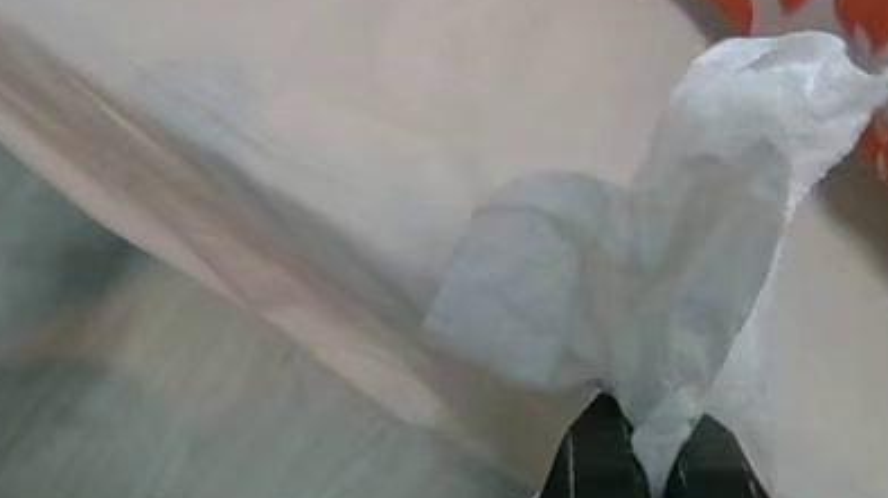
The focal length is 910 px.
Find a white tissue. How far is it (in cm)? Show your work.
Pixel: (584, 280)
Opposite edges: (555, 389), (796, 35)
Size in the image = √((796 - 555)² + (389 - 35)²) = 428 px
Actual size ≈ 5.0 cm
Depth = focal length · actual size / size in the image = 910 · 5.0 / 428 = 10.6 cm
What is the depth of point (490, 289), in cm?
11.6
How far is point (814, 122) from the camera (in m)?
0.10
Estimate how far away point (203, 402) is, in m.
0.76
